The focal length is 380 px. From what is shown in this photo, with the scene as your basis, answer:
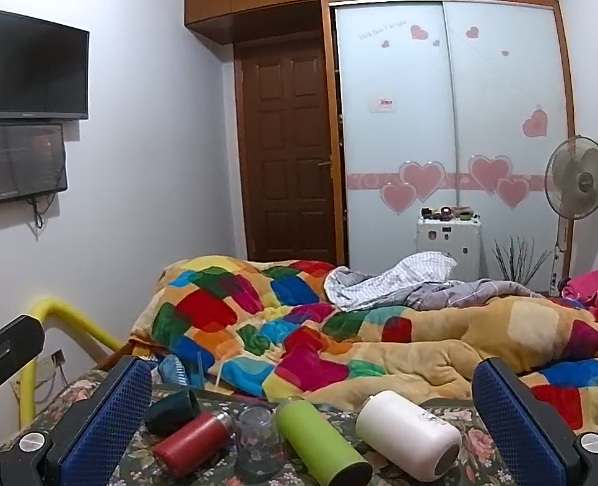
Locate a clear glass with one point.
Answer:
(260, 441)

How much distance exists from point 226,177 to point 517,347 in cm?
281.1

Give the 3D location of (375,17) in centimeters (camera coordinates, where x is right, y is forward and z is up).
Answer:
(48.1, 212.2, 145.2)

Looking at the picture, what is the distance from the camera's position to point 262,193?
3213mm

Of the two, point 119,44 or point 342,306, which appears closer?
point 342,306

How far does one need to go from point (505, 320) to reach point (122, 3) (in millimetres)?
2364

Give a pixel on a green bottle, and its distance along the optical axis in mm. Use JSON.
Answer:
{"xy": [324, 439], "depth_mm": 452}

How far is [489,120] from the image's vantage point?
6.791 ft

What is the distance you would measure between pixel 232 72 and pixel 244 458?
3.181 m

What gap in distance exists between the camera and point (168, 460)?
1.429 ft

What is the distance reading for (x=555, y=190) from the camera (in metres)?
1.583

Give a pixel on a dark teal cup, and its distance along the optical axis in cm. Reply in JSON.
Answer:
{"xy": [172, 412], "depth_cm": 53.6}

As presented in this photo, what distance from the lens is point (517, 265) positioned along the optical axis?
2164 mm

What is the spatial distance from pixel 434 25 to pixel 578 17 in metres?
0.948

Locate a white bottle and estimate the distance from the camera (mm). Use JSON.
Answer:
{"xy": [408, 433], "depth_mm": 423}

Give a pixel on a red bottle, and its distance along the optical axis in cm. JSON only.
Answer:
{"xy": [192, 442], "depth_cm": 47.2}

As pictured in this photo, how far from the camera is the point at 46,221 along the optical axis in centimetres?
139.2

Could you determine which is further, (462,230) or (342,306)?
(462,230)

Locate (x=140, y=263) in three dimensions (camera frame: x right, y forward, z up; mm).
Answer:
(-913, 2078, -113)

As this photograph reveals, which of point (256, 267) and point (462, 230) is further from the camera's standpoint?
point (462, 230)

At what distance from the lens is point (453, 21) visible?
1983 mm

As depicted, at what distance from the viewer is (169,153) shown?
236.0 centimetres
